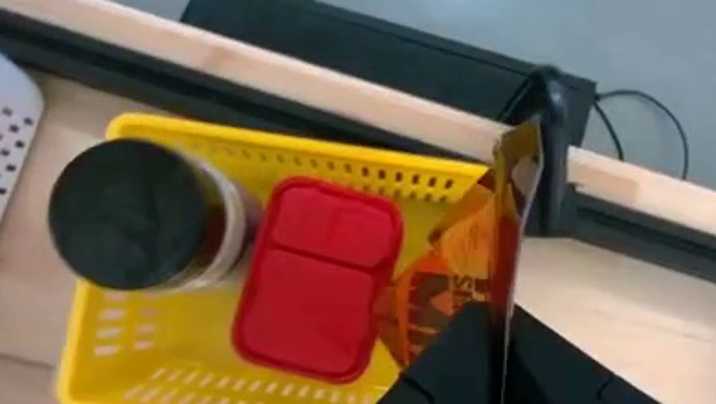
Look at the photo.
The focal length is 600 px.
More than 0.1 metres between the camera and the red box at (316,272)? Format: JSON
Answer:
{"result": true}
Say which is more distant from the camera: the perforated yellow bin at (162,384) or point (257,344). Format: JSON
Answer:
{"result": "perforated yellow bin at (162,384)"}
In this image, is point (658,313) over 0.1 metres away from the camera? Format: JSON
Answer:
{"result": true}
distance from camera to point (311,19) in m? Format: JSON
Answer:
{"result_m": 0.641}
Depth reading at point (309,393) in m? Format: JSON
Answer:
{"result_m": 0.261}
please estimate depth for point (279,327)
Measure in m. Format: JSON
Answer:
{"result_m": 0.200}
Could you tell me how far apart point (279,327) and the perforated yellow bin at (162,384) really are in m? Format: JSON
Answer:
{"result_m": 0.085}
